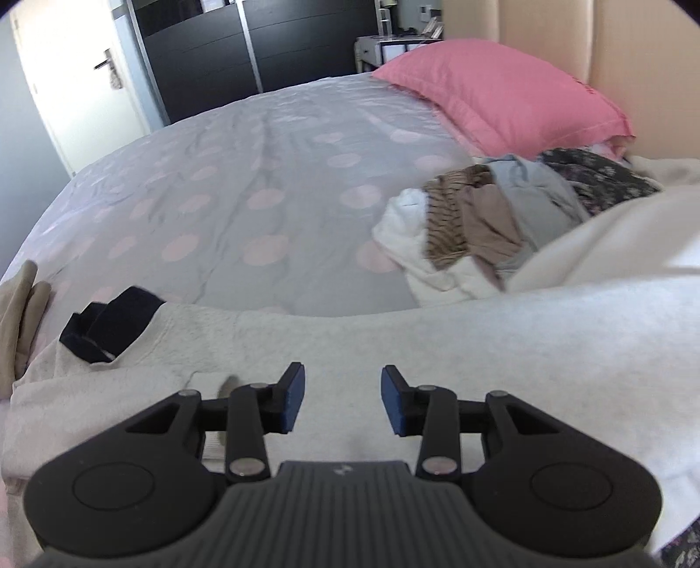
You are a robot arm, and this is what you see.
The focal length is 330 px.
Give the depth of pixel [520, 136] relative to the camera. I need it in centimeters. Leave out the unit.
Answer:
54.9
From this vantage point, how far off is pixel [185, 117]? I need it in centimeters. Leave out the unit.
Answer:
197.4
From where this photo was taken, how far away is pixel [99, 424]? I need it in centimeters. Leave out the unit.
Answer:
26.8
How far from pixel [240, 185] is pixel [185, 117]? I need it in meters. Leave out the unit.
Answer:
1.972
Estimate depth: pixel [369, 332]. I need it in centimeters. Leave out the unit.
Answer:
29.3
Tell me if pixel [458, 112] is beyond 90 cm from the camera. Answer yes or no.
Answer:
No.
